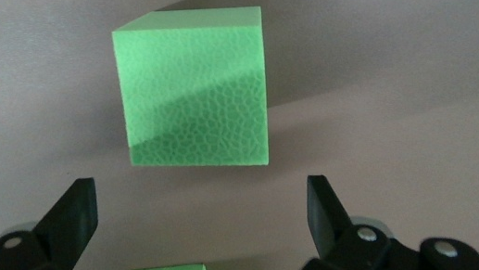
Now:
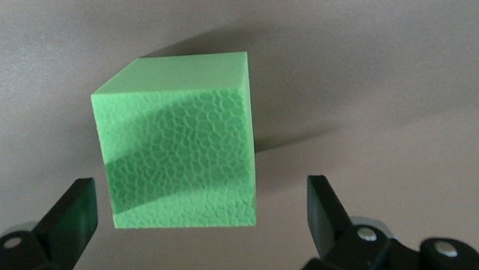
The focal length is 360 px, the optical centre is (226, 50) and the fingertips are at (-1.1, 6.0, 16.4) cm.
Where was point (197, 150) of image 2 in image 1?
[213, 88]
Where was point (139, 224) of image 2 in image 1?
[155, 161]
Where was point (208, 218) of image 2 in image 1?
[223, 156]
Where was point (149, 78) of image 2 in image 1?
[167, 22]
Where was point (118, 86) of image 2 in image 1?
[138, 26]
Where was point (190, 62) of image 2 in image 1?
[205, 13]
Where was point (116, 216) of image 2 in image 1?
[132, 154]
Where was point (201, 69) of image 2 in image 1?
[216, 16]
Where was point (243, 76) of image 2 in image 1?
[258, 20]
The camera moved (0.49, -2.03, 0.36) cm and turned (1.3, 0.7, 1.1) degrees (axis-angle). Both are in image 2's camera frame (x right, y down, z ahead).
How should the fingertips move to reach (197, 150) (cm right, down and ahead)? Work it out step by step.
Same point in image 1: (213, 88)
Lens distortion: small
Without the rotation = (213, 88) rotated by (-1.3, -0.7, -1.1) degrees = (209, 97)
Disparity in y = 97 - 150 = -53 px
Pixels from centre = 97 - 50 = 47 px
Depth = (focal length * move down - pixels from centre * move ahead) / disparity = (360 * (-2.03) - 47 * 0.36) / (-53) = (-730.8 - 16.92) / (-53) = -747.72 / (-53) = 14.1 cm
Right of the camera = (x - centre x) * depth / focal length = (197 - 226) * 14.1 / 360 = -1.1 cm
Down from the camera = (y - centre y) * depth / focal length = (150 - 50) * 14.1 / 360 = 3.9 cm
From the fingertips = (right, down, depth) - fingertips = (-1.1, 3.9, 14.1) - (-1.1, 6.0, 16.4) = (0.0, -2.1, -2.3) cm
Would the fingertips close on that exact spot? no
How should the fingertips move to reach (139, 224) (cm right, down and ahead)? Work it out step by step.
Same point in image 1: (155, 161)
Lens distortion: small
Without the rotation = (155, 161) rotated by (-1.3, -0.7, -1.1) degrees = (152, 172)
Disparity in y = 172 - 224 = -52 px
Pixels from centre = 172 - 50 = 122 px
Depth = (focal length * move down - pixels from centre * move ahead) / disparity = (360 * (-2.03) - 122 * 0.36) / (-52) = (-730.8 - 43.92) / (-52) = -774.72 / (-52) = 14.9 cm
Right of the camera = (x - centre x) * depth / focal length = (139 - 226) * 14.9 / 360 = -3.6 cm
Down from the camera = (y - centre y) * depth / focal length = (224 - 50) * 14.9 / 360 = 7.2 cm
From the fingertips = (right, down, depth) - fingertips = (-3.6, 7.2, 14.9) - (-1.1, 6.0, 16.4) = (-2.5, 1.2, -1.5) cm
Would the fingertips close on that exact spot? maybe
